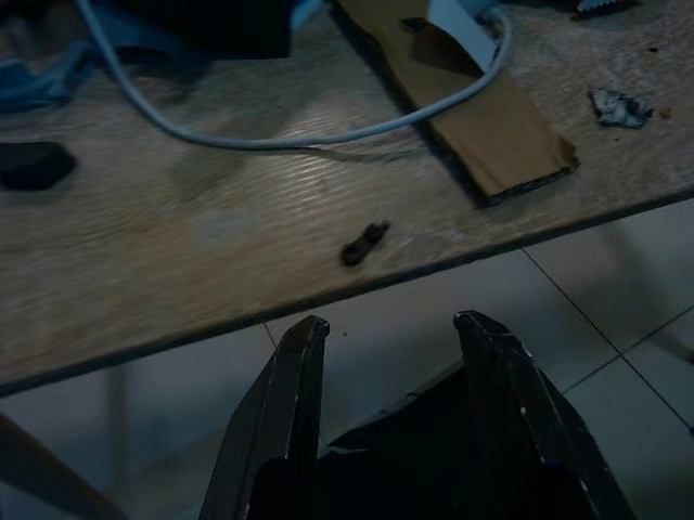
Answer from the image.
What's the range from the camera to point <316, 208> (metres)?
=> 0.171
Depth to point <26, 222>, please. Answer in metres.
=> 0.177
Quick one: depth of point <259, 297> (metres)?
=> 0.154
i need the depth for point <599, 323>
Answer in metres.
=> 0.882
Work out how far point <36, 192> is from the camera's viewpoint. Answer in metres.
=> 0.184
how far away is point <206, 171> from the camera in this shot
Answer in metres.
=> 0.183
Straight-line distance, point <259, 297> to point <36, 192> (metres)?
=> 0.111
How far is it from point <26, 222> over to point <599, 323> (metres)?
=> 0.953
